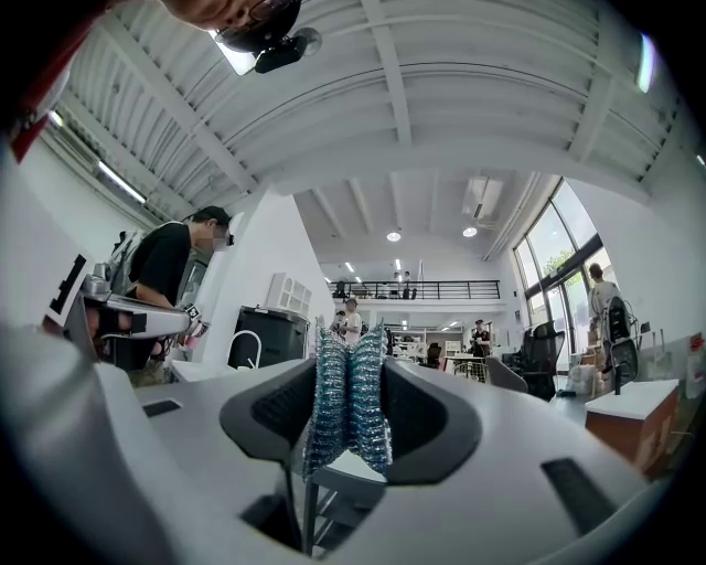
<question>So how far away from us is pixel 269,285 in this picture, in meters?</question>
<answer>2.602 meters.</answer>
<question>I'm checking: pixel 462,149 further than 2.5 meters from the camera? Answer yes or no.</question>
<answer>No.</answer>
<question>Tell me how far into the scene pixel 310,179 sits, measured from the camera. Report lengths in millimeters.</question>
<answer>1469 millimeters.</answer>
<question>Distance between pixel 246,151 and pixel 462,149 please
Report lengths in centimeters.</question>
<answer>215.0 centimeters.</answer>
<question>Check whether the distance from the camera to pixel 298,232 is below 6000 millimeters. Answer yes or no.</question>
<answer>Yes.</answer>
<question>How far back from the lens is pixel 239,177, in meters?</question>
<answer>1.527 meters.</answer>
